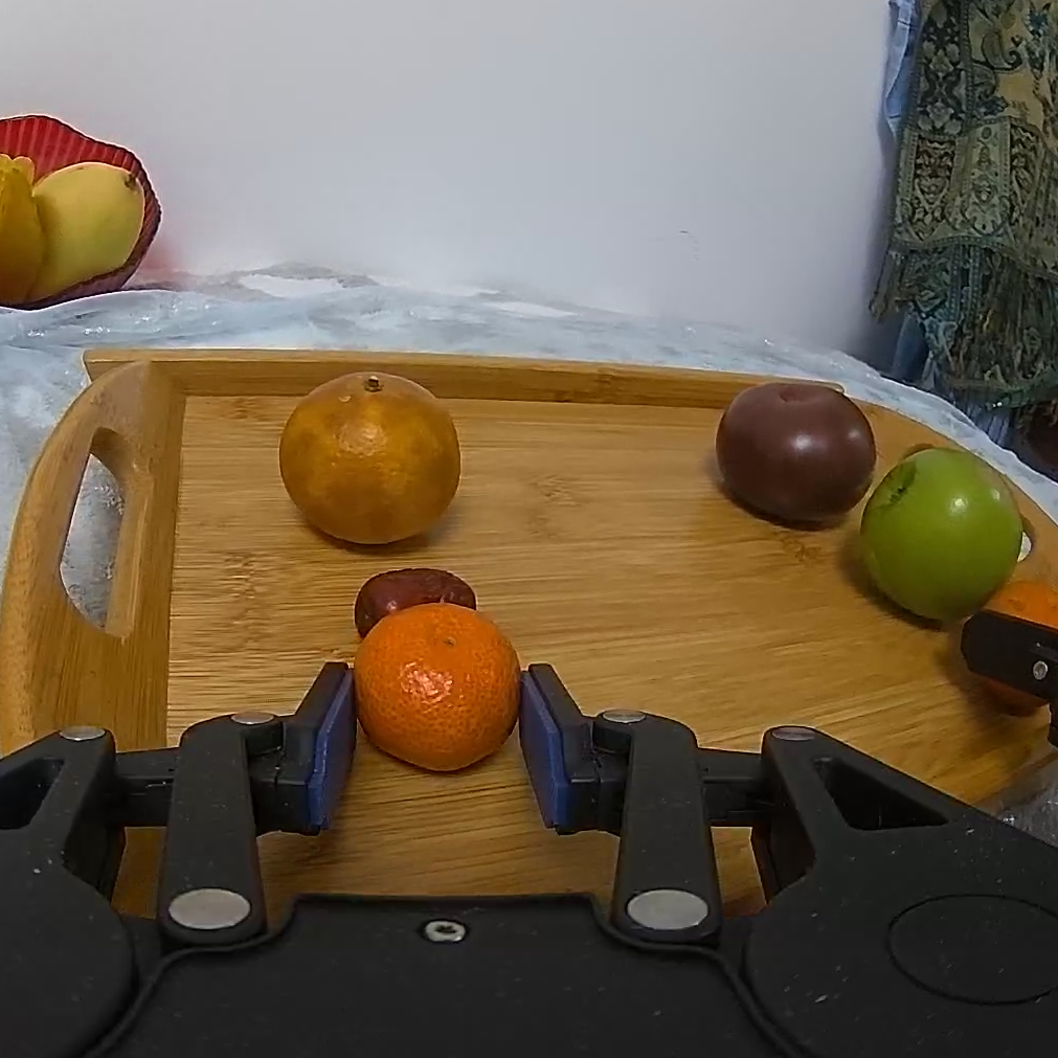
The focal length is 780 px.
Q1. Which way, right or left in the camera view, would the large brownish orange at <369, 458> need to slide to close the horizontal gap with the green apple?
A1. right

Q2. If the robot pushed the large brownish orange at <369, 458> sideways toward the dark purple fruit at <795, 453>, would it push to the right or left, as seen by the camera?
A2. right

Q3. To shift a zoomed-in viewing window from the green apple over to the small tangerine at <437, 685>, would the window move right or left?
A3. left

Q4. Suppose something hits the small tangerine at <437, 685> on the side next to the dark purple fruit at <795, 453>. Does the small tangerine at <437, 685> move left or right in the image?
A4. left

